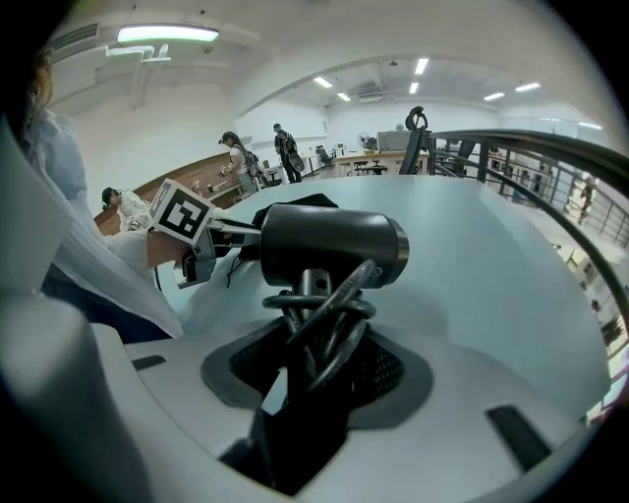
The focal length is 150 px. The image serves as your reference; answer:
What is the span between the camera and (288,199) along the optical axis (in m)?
0.574

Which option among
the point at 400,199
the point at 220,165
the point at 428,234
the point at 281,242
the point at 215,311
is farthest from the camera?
the point at 220,165

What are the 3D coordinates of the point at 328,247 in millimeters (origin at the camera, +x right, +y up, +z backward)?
(10, 1, -109)

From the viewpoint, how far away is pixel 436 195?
0.365 meters

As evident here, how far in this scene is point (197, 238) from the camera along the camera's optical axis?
17.6 centimetres

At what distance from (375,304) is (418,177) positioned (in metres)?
0.631

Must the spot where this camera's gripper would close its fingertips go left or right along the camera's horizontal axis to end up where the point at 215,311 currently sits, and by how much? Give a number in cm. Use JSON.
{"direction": "left", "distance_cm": 14.5}

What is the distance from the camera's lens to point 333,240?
0.361ft

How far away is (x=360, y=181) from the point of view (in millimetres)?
594

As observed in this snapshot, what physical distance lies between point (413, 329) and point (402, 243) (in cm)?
9.3

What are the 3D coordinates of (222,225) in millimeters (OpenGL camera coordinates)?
(-155, 39, -226)

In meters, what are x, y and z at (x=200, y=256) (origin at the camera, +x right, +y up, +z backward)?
(-0.175, -0.013, -0.196)

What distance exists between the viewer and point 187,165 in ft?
6.830

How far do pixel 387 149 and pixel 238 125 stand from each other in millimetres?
3298

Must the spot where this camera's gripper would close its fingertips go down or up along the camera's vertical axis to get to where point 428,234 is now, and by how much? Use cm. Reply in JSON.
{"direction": "up", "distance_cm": 7.9}

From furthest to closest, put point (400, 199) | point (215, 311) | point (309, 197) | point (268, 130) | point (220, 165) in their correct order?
1. point (268, 130)
2. point (220, 165)
3. point (309, 197)
4. point (400, 199)
5. point (215, 311)

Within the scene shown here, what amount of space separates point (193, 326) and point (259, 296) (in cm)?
12.3

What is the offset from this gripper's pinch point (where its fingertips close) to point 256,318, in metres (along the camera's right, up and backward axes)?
(-0.069, -0.039, -0.069)

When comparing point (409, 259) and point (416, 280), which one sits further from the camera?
point (409, 259)

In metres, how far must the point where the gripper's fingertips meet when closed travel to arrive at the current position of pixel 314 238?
0.061

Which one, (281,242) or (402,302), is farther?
(402,302)

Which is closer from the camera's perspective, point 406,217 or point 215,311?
point 215,311

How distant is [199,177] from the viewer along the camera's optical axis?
7.709ft

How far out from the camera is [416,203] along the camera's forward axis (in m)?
0.342

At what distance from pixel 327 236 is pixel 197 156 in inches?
141.30

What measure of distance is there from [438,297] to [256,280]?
262 mm

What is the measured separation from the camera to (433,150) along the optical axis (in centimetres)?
144.3
